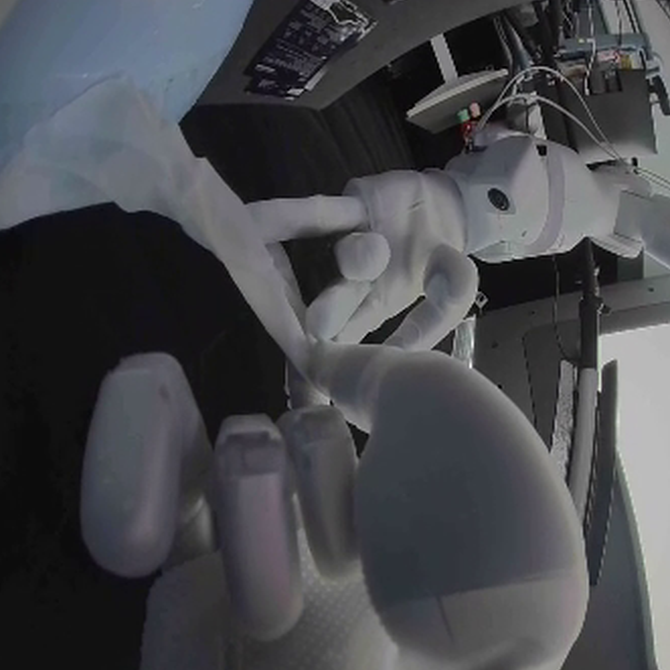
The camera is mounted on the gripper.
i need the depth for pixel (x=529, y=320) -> 2.27 meters
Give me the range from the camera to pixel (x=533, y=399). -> 1.62 meters
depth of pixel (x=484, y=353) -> 2.28 meters
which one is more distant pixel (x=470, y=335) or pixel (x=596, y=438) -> pixel (x=470, y=335)
